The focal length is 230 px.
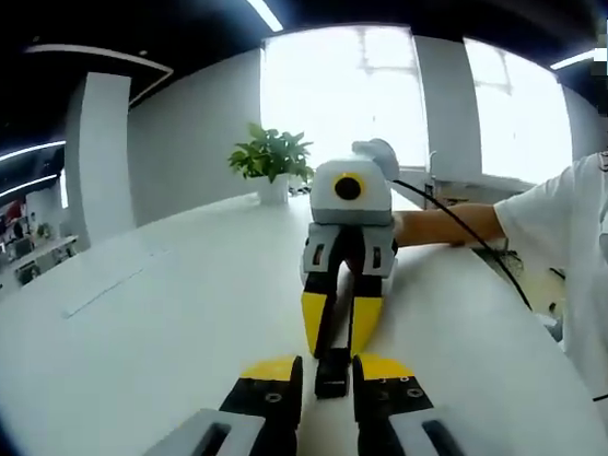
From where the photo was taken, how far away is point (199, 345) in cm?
16.7

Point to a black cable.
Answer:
(472, 233)

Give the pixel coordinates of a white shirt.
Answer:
(588, 247)

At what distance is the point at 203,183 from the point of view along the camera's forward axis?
8.360 ft

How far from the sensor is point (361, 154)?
0.213 m

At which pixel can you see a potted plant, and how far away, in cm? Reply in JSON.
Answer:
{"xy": [271, 159], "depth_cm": 92.5}

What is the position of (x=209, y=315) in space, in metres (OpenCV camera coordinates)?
(-0.098, 0.086, 0.210)

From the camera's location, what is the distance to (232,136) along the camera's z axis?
93.98 inches

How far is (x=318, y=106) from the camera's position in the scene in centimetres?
226.3

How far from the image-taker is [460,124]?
70.51 inches

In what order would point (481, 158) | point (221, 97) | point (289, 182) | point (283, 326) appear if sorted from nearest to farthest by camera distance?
point (283, 326), point (289, 182), point (481, 158), point (221, 97)

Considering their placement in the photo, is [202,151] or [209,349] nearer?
[209,349]

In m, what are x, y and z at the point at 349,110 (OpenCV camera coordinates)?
(0.455, -1.249, 2.201)

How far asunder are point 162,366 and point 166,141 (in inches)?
124.27

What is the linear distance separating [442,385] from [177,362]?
197mm

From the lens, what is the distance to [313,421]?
0.096 m

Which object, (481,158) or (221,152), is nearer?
(481,158)

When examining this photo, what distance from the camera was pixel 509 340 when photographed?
0.385 ft

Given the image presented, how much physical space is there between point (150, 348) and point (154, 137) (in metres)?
3.316

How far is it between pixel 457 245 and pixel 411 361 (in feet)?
0.948

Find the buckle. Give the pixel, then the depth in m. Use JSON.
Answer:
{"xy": [331, 376], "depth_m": 0.121}
